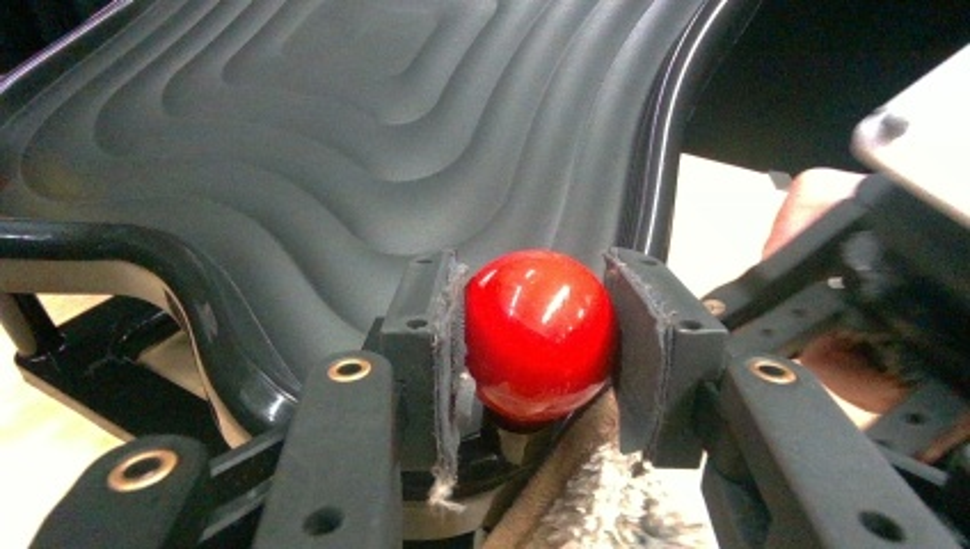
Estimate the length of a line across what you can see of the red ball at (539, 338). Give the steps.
True span ≈ 2.9 cm
Endpoints: (465, 338), (614, 338)
Span in pixels = 614 - 465 = 149 px
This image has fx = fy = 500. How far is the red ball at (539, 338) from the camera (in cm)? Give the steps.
Distance from the camera = focal length × true span / span in pixels = 500 × 2.9 / 149 = 9.7 cm
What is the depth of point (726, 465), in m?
0.07
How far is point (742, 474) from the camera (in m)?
0.07
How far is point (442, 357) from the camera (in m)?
0.08
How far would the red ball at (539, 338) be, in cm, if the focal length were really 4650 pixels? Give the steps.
Distance from the camera = focal length × true span / span in pixels = 4650 × 2.9 / 149 = 90.5 cm
